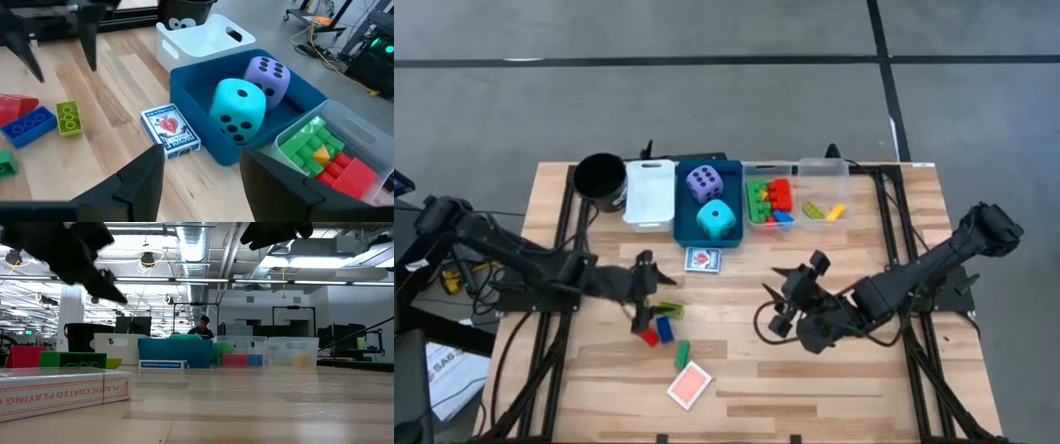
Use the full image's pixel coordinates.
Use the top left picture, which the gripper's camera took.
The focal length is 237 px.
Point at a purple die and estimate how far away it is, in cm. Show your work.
Position in the image: (269, 77)
Edges: (253, 57), (283, 97)
Size in pixels = √((283 − 253)² + (97 − 57)²) = 50 px
Real size ≈ 9.5 cm
Distance from the camera = focal length × real size ÷ size in pixels = 237 × 9.5 ÷ 50 = 45.0 cm
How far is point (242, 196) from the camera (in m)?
0.344
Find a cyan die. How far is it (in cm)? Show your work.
Position in the image: (239, 109)
Edges: (212, 103), (263, 118)
Size in pixels = √((263 − 212)² + (118 − 103)²) = 53 px
Real size ≈ 8.0 cm
Distance from the camera = focal length × real size ÷ size in pixels = 237 × 8.0 ÷ 53 = 35.8 cm
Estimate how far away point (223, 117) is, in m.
0.362
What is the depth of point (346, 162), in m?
0.387
